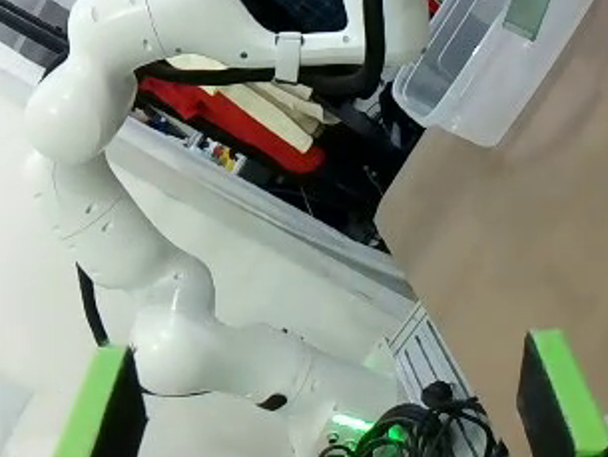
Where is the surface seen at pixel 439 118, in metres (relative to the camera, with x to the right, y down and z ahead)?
(0.156, -0.125, 0.812)

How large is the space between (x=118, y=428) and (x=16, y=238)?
1986mm

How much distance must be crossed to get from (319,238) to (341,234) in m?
0.18

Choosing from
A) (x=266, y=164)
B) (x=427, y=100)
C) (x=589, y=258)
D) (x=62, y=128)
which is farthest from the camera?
(x=266, y=164)

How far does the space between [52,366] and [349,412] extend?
140.6cm

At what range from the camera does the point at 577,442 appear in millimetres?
114

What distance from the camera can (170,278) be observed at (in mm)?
929

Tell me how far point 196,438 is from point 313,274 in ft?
1.98

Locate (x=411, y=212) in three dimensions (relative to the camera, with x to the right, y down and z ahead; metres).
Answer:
(0.150, -0.021, 0.996)

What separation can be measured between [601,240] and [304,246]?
166.4cm

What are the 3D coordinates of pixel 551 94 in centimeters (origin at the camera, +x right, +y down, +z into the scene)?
(28.8, -15.2, 79.5)

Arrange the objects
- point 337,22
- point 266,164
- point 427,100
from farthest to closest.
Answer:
point 266,164 > point 337,22 > point 427,100

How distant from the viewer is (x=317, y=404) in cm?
100.0

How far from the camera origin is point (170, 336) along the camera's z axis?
0.91m

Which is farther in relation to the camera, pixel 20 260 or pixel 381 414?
pixel 20 260

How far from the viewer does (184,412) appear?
2.04 metres

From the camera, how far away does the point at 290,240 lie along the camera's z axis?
221.3 cm

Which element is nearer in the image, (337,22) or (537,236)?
(537,236)

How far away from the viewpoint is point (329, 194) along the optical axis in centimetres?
255.2

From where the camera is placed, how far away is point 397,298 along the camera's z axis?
7.176ft

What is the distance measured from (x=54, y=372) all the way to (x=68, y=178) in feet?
4.88

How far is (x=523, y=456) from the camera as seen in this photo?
0.56 metres
